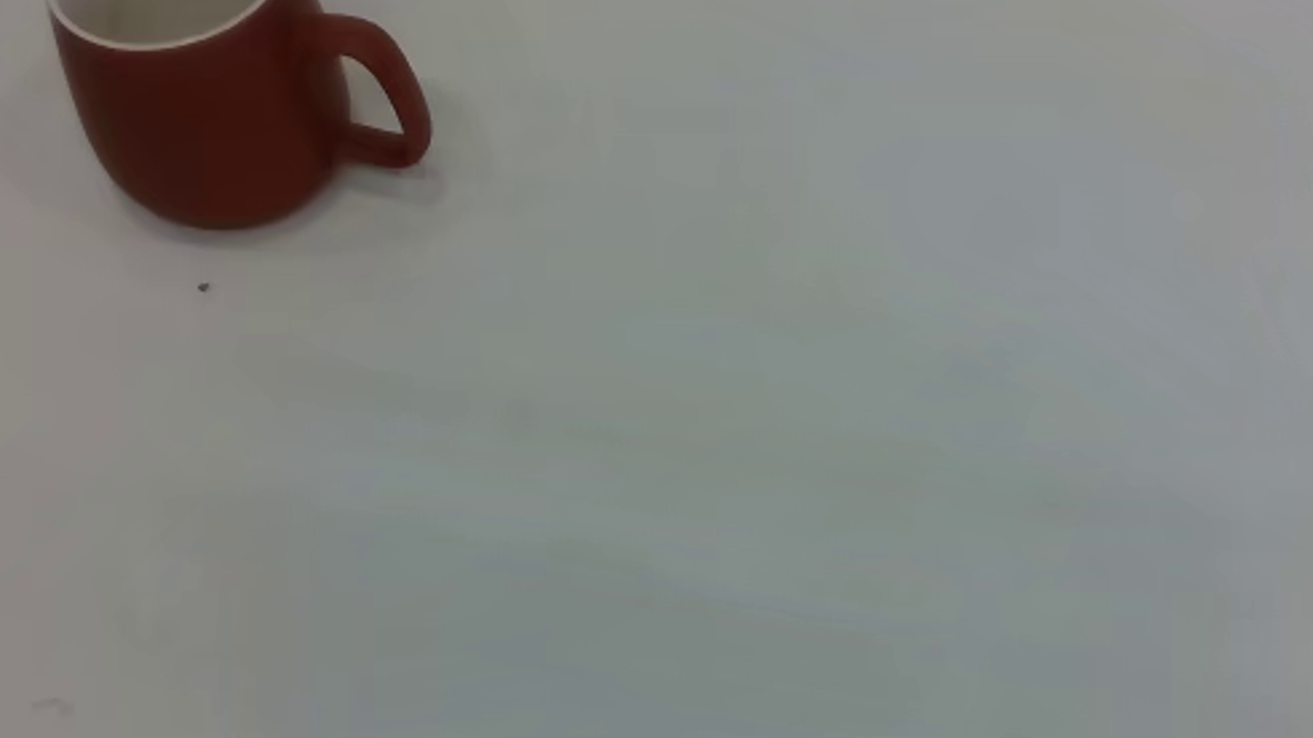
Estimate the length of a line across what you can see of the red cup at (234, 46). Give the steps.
True span ~ 9.0 cm
Edges: (79, 111), (323, 10)
Span in the image = sqrt((323 - 79)**2 + (111 - 10)**2) = 264 px
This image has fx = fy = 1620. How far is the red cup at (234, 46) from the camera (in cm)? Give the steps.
Distance from the camera = focal length * true span / span in the image = 1620 * 9.0 / 264 = 55.2 cm
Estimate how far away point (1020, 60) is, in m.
0.63
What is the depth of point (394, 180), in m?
0.61
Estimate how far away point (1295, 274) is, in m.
0.57
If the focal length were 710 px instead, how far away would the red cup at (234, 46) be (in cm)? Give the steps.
Distance from the camera = focal length * true span / span in the image = 710 * 9.0 / 264 = 24.2 cm
